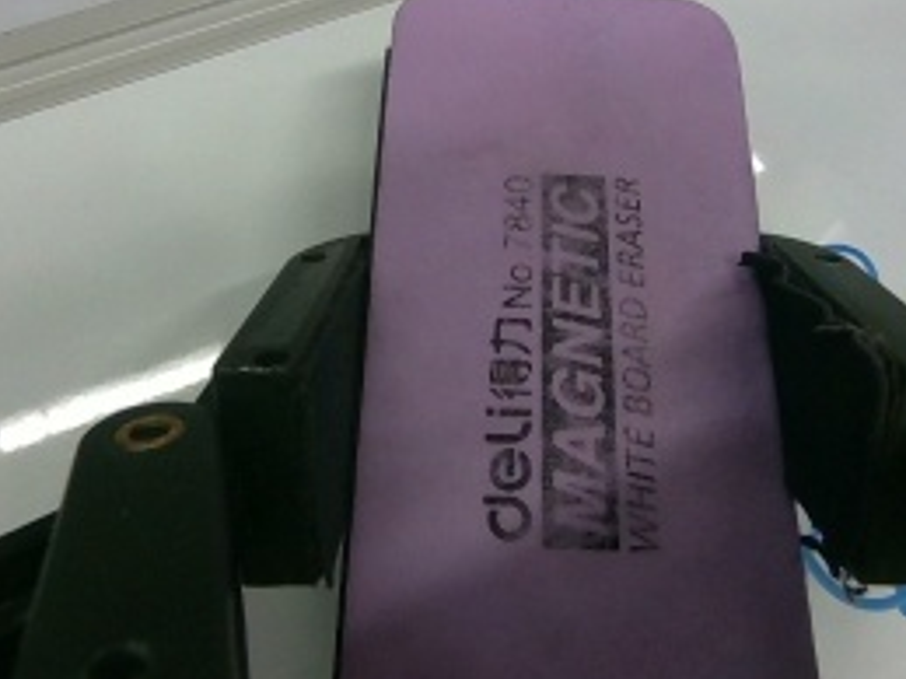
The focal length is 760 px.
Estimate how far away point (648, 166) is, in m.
0.09
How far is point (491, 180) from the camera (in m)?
0.09
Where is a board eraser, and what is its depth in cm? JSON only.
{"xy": [575, 530], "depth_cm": 7.5}
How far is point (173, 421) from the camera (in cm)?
6.7
